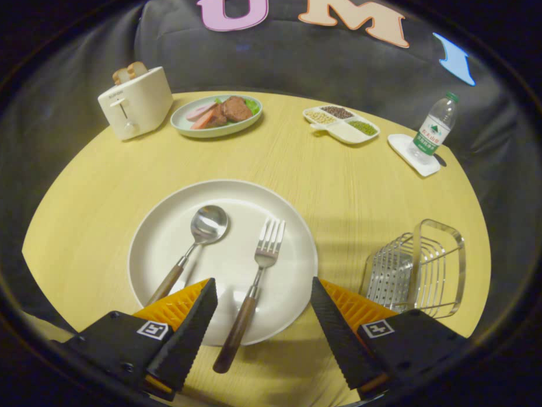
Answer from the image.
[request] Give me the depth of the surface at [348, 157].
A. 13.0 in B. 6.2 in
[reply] A
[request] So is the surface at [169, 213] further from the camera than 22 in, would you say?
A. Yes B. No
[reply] B
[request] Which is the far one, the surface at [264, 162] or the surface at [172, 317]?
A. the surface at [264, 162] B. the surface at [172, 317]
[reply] A
